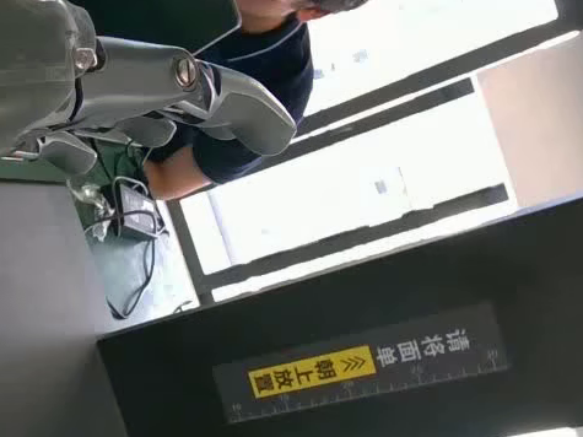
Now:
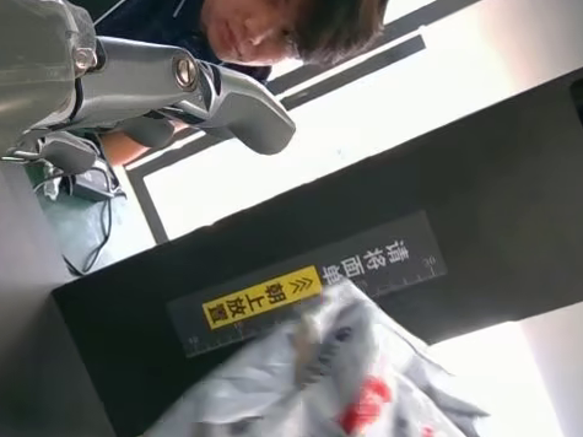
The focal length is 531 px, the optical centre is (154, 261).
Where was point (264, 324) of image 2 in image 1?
[311, 399]
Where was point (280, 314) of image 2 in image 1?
[329, 391]
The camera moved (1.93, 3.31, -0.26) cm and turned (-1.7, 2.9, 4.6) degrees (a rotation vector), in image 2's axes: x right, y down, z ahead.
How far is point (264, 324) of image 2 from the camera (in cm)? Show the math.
Match in image 1: (311, 399)
Lens distortion: small
Without the rotation = (311, 399) rotated by (1.7, -2.9, -4.6) degrees = (291, 369)
Disparity in y = 369 - 324 = 45 px
Pixels from centre = 369 - 261 = 108 px
Depth = (focal length × move down - pixels from centre × move ahead) / disparity = (531 × 3.31 - 108 × (-0.26)) / 45 = (1757.61 - (-28.08)) / 45 = 1785.69 / 45 = 39.7 cm
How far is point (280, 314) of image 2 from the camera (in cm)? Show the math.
Match in image 1: (329, 391)
Lens distortion: small
Without the rotation = (329, 391) rotated by (1.7, -2.9, -4.6) degrees = (308, 360)
Disparity in y = 360 - 314 = 46 px
Pixels from centre = 360 - 261 = 99 px
Depth = (focal length × move down - pixels from centre × move ahead) / disparity = (531 × 3.31 - 99 × (-0.26)) / 46 = (1757.61 - (-25.74)) / 46 = 1783.35 / 46 = 38.8 cm
